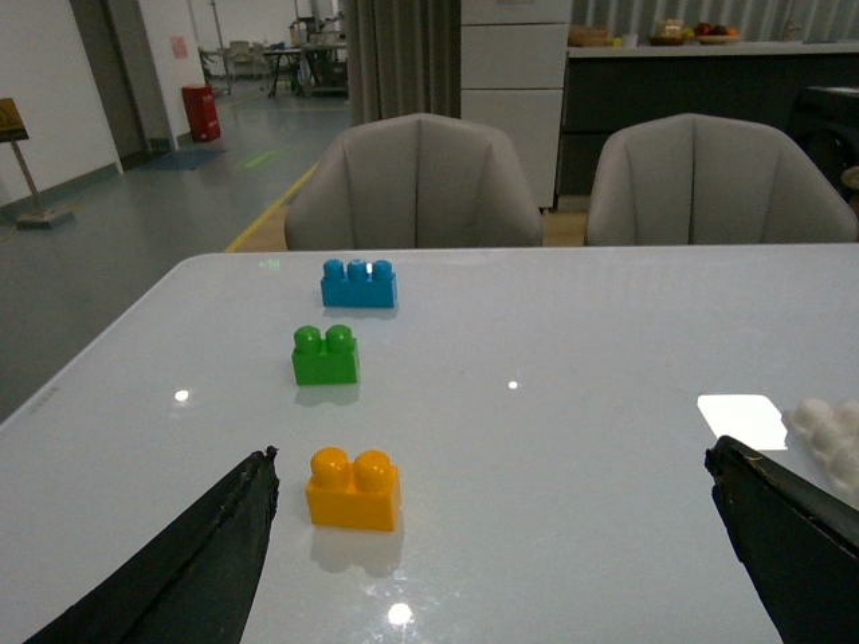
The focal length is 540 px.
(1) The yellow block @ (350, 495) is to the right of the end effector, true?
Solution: No
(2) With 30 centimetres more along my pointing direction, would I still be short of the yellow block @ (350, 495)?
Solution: No
